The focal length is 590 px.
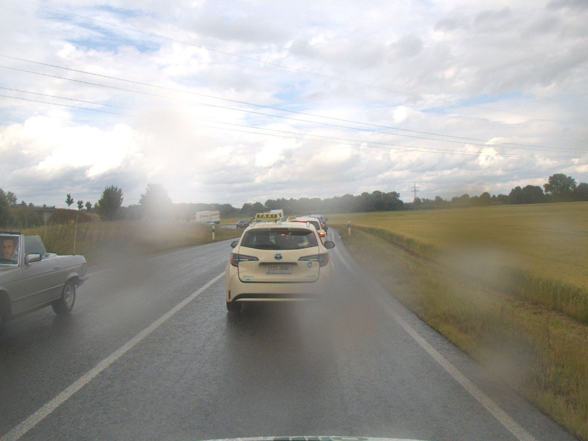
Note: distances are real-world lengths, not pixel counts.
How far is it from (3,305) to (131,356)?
1859 mm

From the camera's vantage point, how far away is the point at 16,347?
7.24 m

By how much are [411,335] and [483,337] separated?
96cm

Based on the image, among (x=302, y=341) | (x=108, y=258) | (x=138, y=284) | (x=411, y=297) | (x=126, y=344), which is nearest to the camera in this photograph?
(x=126, y=344)

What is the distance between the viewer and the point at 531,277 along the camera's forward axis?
15712 millimetres

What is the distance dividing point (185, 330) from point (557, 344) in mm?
5021

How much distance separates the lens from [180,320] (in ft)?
29.2

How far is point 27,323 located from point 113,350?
1811 millimetres

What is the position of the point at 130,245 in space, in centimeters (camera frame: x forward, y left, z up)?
(3302, 914, -134)

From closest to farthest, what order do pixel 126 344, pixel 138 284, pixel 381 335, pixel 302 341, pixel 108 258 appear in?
1. pixel 126 344
2. pixel 381 335
3. pixel 302 341
4. pixel 138 284
5. pixel 108 258

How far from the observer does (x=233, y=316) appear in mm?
8897

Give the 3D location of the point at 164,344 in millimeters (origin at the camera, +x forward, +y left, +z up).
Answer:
(7203, 1578, -1432)

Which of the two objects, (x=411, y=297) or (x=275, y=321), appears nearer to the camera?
(x=275, y=321)

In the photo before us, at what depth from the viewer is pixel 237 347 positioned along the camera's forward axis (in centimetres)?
865

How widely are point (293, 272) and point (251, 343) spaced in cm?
150

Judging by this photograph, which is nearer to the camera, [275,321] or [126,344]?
[126,344]

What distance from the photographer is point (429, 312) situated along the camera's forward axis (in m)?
9.75

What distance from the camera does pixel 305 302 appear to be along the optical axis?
8662 mm

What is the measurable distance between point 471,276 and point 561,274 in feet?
15.0

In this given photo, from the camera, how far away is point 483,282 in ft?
61.0

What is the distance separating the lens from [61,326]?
8460mm

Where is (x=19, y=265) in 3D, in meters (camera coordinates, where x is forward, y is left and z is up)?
(8.23, 3.82, -0.59)

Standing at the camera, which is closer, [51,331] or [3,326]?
[3,326]
